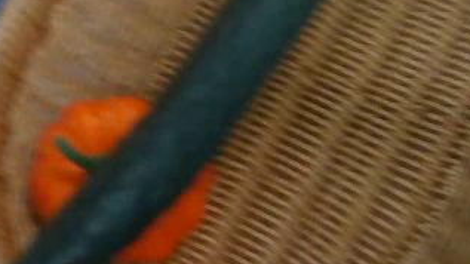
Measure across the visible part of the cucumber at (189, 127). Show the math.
Real size ~ 3.6 cm
Endpoints: (154, 100), (219, 151)
Size in the image = sqrt((219 - 154)**2 + (151 - 100)**2) = 83 px
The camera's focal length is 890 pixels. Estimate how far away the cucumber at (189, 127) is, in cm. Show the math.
Depth = focal length * real size / size in the image = 890 * 3.6 / 83 = 38.6 cm
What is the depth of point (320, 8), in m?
0.474
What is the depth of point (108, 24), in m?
0.467
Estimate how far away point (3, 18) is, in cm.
42.0
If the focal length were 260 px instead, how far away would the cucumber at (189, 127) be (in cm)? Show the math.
Depth = focal length * real size / size in the image = 260 * 3.6 / 83 = 11.3 cm
